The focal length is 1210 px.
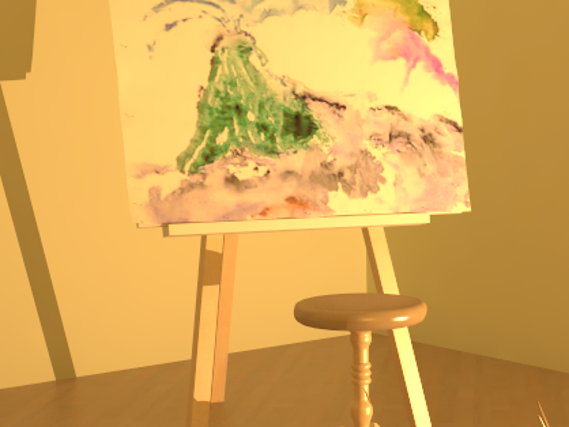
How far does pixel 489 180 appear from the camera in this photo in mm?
5062

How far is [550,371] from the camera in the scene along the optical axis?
4778mm

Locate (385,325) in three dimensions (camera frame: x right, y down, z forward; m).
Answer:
(0.25, 0.28, 2.99)

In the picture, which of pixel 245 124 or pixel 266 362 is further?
pixel 266 362

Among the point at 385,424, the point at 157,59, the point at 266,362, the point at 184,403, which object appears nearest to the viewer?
the point at 157,59

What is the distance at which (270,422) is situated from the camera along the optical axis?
4098mm

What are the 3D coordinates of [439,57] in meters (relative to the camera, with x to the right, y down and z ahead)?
(0.48, -0.48, 3.75)

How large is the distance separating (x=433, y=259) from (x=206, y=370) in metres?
2.16

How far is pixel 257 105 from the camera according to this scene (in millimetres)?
3519

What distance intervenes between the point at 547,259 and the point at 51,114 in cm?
203

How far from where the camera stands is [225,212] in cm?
343

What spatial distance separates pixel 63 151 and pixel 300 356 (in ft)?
4.28

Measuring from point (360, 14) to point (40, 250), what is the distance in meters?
1.79

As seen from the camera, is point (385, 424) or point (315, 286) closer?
point (385, 424)

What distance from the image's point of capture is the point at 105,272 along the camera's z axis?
4.97 meters

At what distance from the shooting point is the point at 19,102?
4.74 m

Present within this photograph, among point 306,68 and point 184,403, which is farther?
point 184,403

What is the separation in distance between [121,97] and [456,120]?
1.03 metres

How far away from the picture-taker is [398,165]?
3.64 metres

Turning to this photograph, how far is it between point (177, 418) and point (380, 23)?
5.00 feet

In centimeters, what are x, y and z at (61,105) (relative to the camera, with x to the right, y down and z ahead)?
(-85, -41, 484)

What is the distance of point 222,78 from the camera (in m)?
3.50

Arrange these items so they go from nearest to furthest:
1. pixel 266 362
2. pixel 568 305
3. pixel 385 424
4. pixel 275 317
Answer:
pixel 385 424, pixel 568 305, pixel 266 362, pixel 275 317
